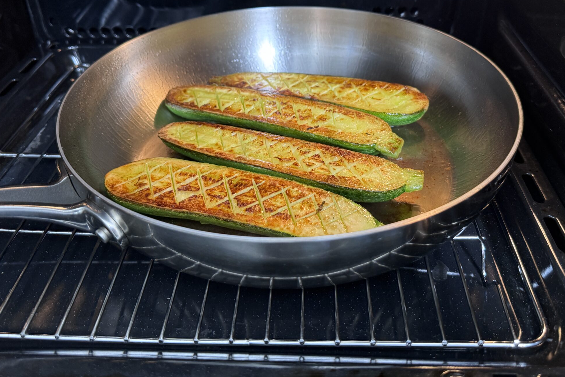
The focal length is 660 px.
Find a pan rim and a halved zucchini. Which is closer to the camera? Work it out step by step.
Pan rim: pixel (326, 236), depth: about 33.3 cm
Halved zucchini: pixel (234, 199), depth: about 40.4 cm
Comparison: 33.3 < 40.4
Closer to the camera: pan rim
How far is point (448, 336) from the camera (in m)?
0.367
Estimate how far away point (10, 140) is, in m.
0.508
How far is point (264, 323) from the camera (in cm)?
37.6
